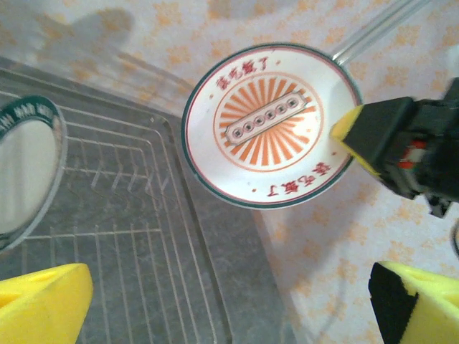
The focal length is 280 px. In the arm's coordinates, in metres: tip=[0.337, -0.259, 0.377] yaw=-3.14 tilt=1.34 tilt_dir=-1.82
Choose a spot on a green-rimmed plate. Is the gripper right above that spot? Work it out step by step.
Green-rimmed plate: pixel (25, 172)
Spot straight below the gripper: below the image
Offset right in the image ≈ -0.067 m
Offset up in the image ≈ 0.178 m
Image right, in the arm's axes = (cos(yaw), sin(yaw)) = (cos(-3.14), sin(-3.14)) = (-1.000, -0.002)
Image up, in the arm's axes = (-sin(yaw), cos(yaw)) = (0.002, -1.000)
Move = offset right × image right + offset up × image up = -0.067 × (-1.000, -0.002) + 0.178 × (0.002, -1.000) = (0.067, -0.178) m
Target = tip + move = (0.337, -0.259) + (0.067, -0.178) = (0.404, -0.437) m
Length of the move = √(0.067² + (-0.178)²) = 0.190 m
Lined up (within 0.02 m)? 0.190 ≥ 0.02, so no
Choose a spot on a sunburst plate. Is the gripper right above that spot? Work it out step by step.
Sunburst plate: pixel (269, 125)
Spot straight below the gripper: below the image
Offset right in the image ≈ 0.087 m
Offset up in the image ≈ 0.199 m
Image right, in the arm's axes = (cos(yaw), sin(yaw)) = (cos(-3.14), sin(-3.14)) = (-1.000, -0.002)
Image up, in the arm's axes = (-sin(yaw), cos(yaw)) = (0.002, -1.000)
Move = offset right × image right + offset up × image up = 0.087 × (-1.000, -0.002) + 0.199 × (0.002, -1.000) = (-0.087, -0.199) m
Target = tip + move = (0.337, -0.259) + (-0.087, -0.199) = (0.250, -0.458) m
Length of the move = √((-0.087)² + (-0.199)²) = 0.217 m
Lined up (within 0.02 m)? 0.217 ≥ 0.02, so no
